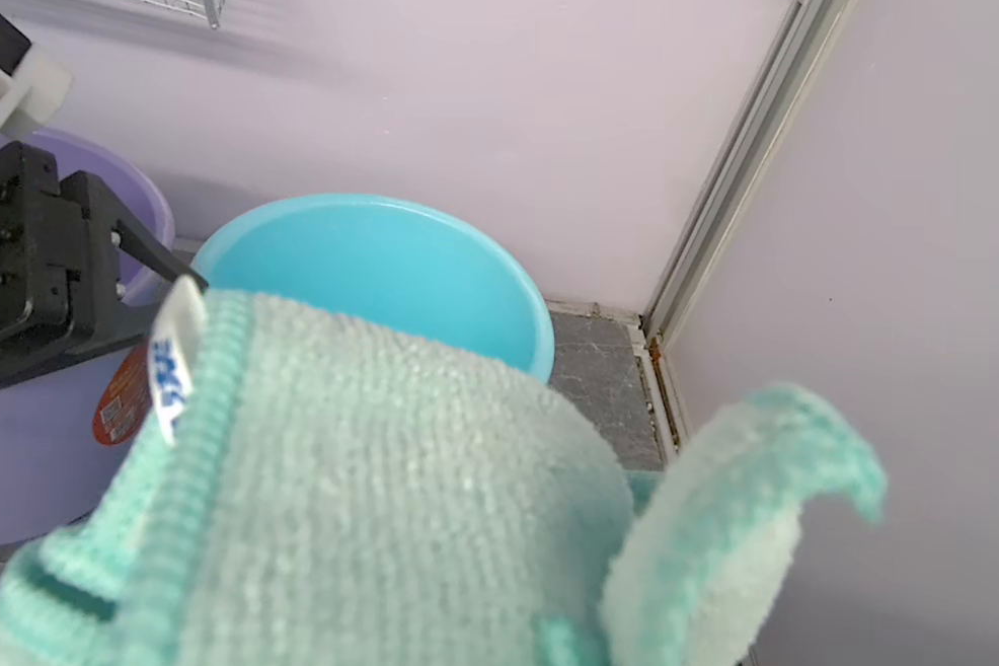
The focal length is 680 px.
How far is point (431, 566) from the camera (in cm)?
7.2
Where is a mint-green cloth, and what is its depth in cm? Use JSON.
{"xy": [342, 545], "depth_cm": 7.0}
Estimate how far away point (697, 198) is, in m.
0.744
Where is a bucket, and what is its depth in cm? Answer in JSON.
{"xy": [389, 263], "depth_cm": 48.2}
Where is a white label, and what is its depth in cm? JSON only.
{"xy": [186, 305], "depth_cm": 8.8}
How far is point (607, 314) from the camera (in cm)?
80.3
